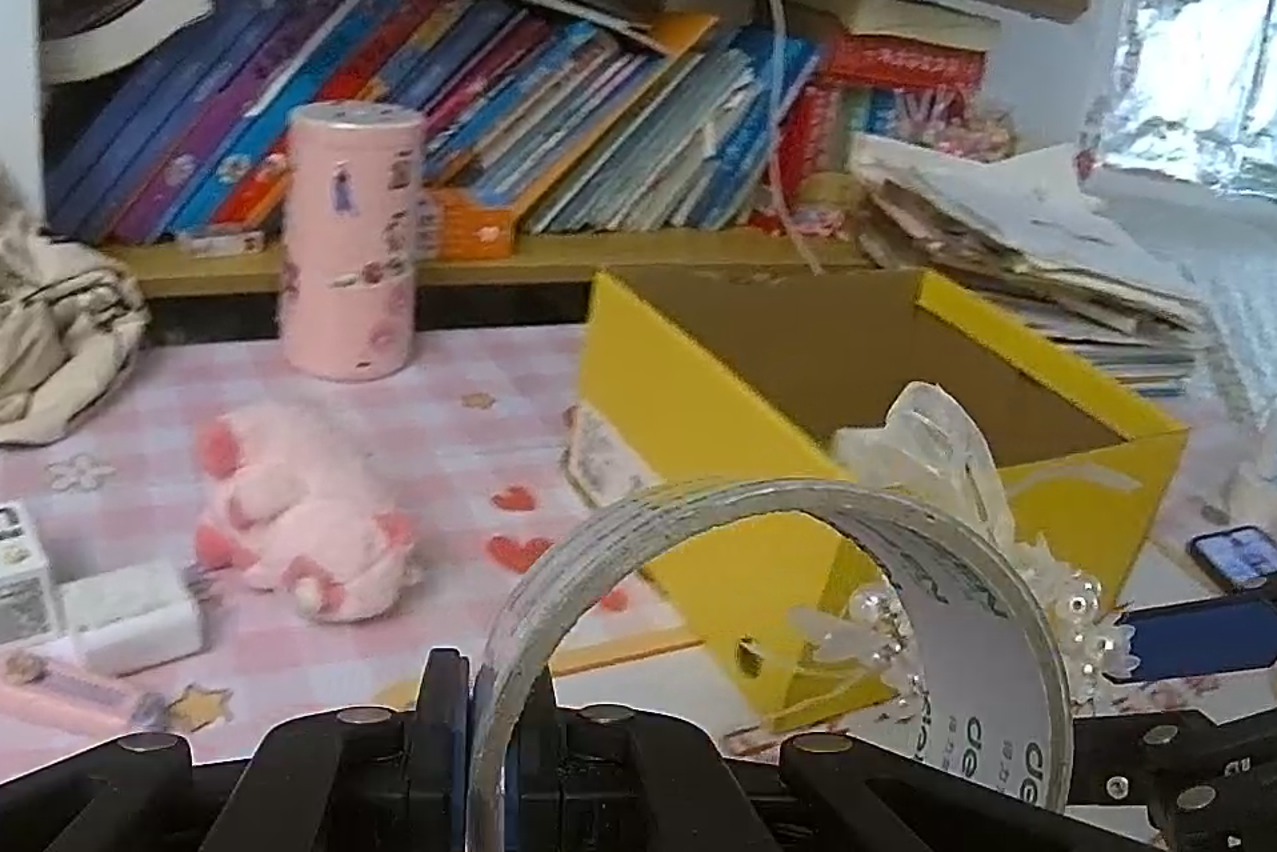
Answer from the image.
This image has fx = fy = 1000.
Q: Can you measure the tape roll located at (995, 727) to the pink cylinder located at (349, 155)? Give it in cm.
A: 49.2 cm
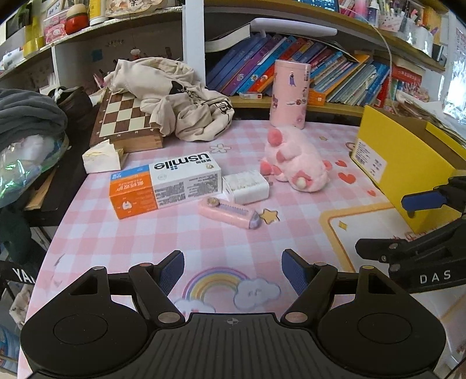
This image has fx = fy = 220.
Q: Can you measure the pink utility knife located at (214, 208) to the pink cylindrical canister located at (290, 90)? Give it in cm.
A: 33.0 cm
